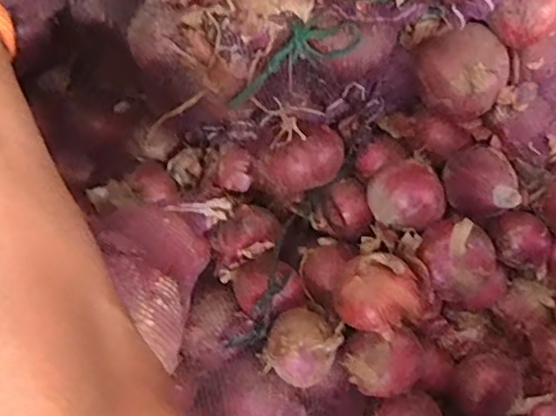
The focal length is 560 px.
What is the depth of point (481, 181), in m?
0.577
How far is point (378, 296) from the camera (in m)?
0.561
